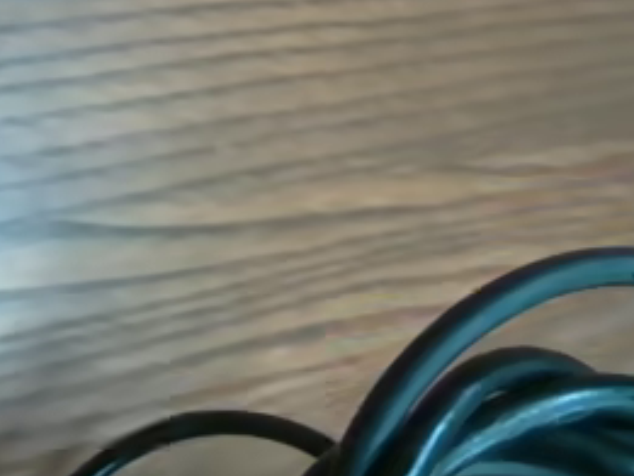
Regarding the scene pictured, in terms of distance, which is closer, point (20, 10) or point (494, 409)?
point (494, 409)

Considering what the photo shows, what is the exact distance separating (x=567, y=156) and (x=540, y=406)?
0.231 metres

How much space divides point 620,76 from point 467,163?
11.3cm

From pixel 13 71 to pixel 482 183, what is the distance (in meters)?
0.156

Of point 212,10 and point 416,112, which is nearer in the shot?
point 212,10

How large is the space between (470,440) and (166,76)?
0.463 feet

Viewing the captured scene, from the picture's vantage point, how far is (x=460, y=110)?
0.267 metres

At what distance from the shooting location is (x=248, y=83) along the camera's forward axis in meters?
0.215

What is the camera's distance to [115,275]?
7.26 inches

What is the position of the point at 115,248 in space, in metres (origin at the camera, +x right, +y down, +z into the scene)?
(-0.047, 0.003, 0.185)

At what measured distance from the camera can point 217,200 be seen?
0.669 feet

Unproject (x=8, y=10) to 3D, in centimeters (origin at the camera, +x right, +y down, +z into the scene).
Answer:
(-6.8, -5.0, 17.7)

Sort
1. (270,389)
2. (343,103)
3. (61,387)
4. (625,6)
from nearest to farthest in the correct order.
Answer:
(61,387) → (270,389) → (343,103) → (625,6)

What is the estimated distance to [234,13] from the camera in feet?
0.703

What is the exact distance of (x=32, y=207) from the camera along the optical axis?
17.5 centimetres

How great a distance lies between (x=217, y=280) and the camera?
201mm

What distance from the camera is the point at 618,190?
0.323 metres

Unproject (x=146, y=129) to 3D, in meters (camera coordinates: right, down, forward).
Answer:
(-0.041, -0.026, 0.194)

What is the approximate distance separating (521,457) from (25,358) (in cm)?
11.7

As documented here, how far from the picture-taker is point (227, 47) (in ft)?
0.695

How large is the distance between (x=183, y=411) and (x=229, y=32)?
0.100 metres

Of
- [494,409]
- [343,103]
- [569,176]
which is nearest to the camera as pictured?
[494,409]

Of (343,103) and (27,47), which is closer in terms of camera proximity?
(27,47)
